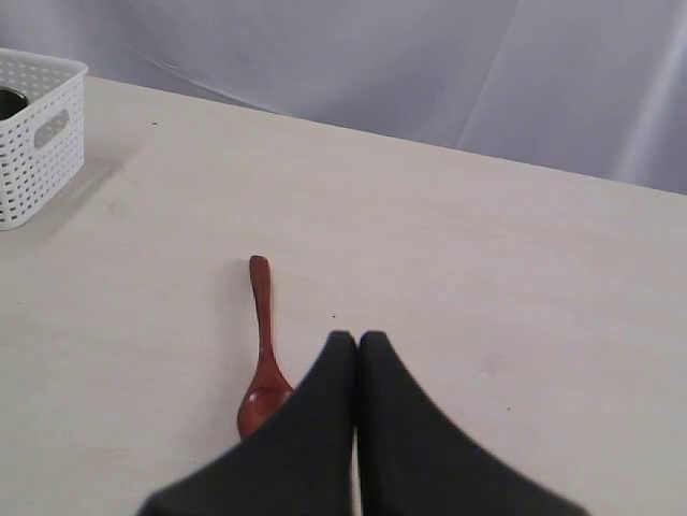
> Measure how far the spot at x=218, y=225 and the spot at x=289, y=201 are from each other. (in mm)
It comes to 79 millimeters.
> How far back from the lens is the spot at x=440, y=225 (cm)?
Close to 52.2 centimeters.
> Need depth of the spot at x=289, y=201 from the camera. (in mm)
512 millimeters, roughly.
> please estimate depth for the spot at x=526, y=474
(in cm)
I'd say 31.3 centimeters.
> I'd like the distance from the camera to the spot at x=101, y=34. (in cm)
The depth is 92.2 centimeters.
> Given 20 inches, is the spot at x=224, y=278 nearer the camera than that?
Yes
